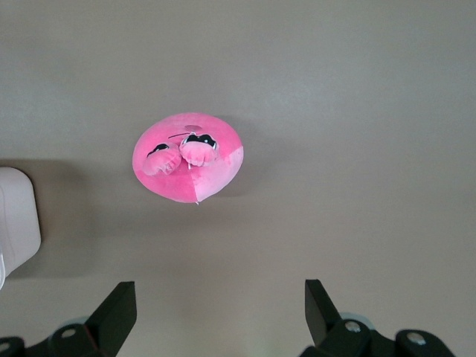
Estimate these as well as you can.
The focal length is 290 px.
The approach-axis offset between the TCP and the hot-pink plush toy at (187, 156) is 24.1 cm.
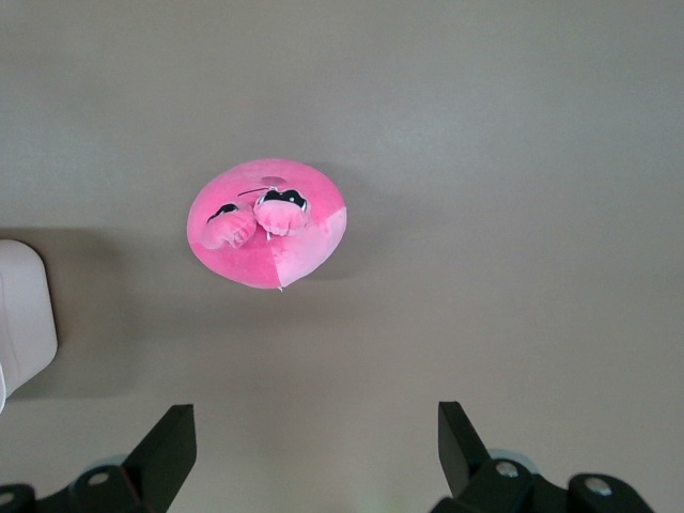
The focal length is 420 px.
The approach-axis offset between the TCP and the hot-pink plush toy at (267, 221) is 23.8 cm.
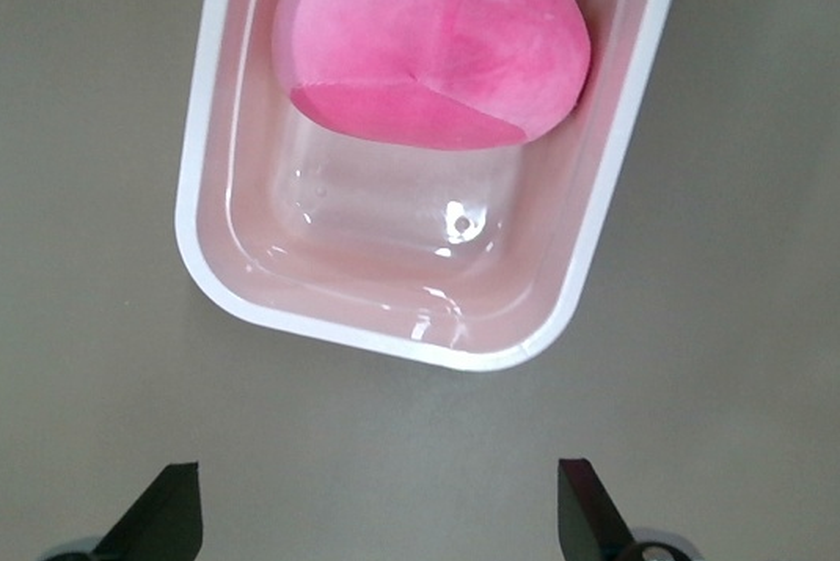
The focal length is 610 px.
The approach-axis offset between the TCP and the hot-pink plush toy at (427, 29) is 17.6 cm.
